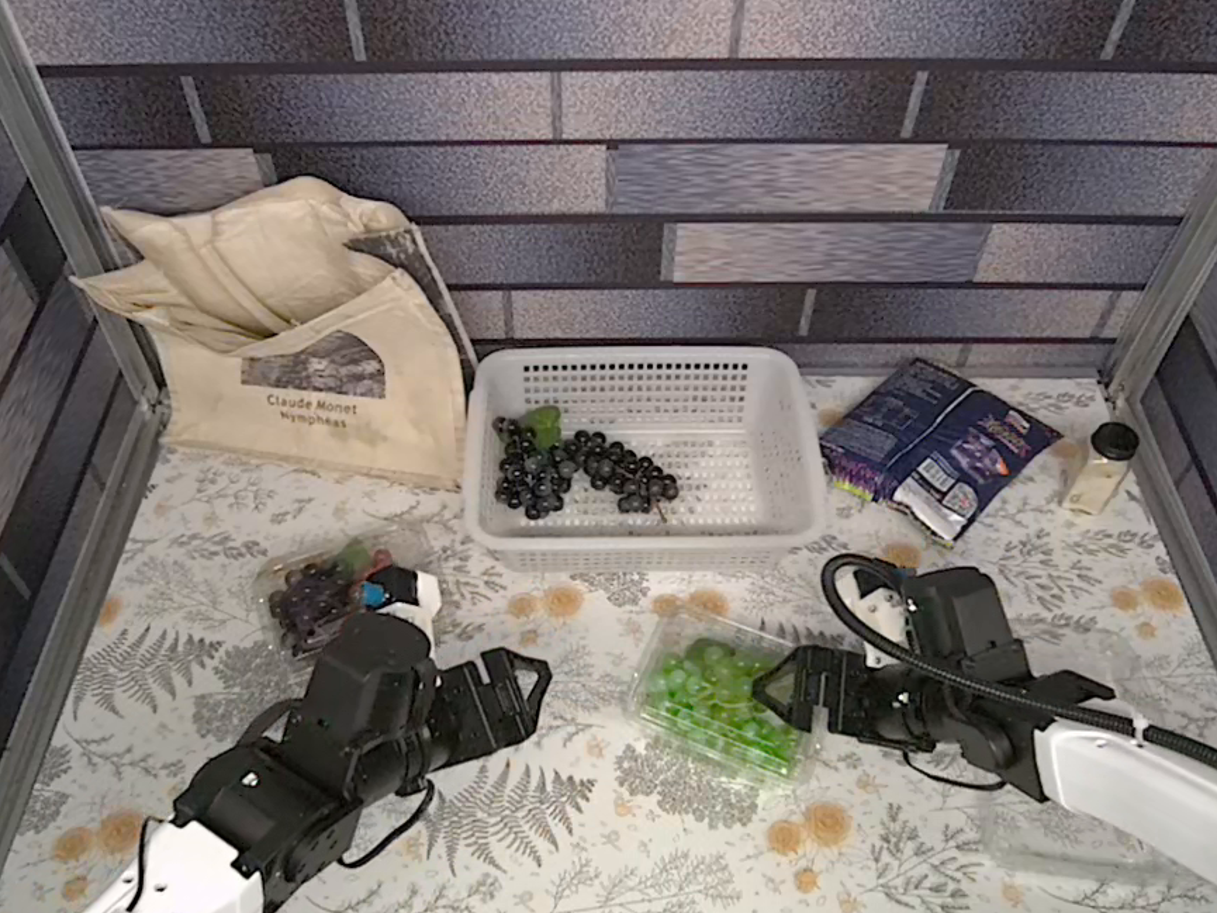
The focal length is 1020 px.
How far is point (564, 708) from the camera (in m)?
0.964
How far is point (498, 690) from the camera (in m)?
0.712
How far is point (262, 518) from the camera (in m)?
1.110
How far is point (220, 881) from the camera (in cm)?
52.4
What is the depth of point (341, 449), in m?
1.142
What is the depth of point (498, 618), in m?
1.026
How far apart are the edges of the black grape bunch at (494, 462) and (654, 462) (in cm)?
17.6
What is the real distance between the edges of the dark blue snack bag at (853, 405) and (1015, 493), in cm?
19.6
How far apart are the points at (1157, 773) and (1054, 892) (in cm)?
36.4
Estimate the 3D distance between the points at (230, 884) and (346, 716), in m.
0.107
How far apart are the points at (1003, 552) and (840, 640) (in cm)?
21.8
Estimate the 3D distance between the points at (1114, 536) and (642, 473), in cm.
51.0
